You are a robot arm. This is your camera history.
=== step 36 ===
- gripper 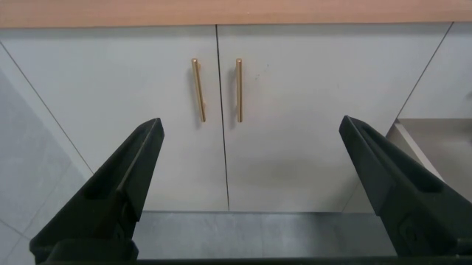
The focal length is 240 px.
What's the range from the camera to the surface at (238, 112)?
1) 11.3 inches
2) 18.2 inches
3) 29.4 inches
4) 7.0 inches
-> 2)
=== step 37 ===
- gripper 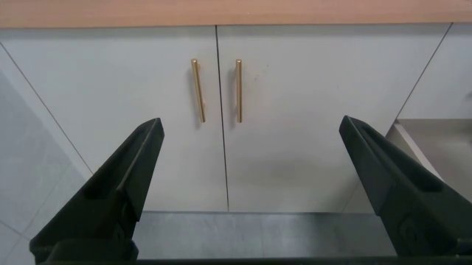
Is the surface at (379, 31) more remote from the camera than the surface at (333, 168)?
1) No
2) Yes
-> 1)
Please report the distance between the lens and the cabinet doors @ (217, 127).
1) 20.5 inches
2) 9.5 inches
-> 1)
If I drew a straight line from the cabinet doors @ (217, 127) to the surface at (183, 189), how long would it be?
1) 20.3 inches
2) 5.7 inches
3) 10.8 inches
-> 3)
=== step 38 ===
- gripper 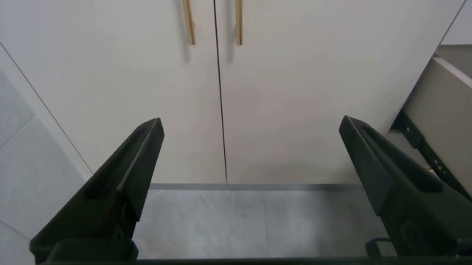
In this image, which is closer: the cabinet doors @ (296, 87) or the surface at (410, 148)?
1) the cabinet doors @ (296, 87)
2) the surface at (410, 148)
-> 1)
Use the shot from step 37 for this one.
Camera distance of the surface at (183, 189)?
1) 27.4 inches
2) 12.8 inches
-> 1)
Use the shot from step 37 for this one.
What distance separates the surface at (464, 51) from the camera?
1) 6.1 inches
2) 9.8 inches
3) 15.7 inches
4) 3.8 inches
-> 3)
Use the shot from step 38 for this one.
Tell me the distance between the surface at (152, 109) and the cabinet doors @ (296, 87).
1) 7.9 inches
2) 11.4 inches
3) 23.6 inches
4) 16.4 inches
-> 2)
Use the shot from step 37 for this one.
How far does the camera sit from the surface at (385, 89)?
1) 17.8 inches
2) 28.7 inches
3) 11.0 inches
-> 1)
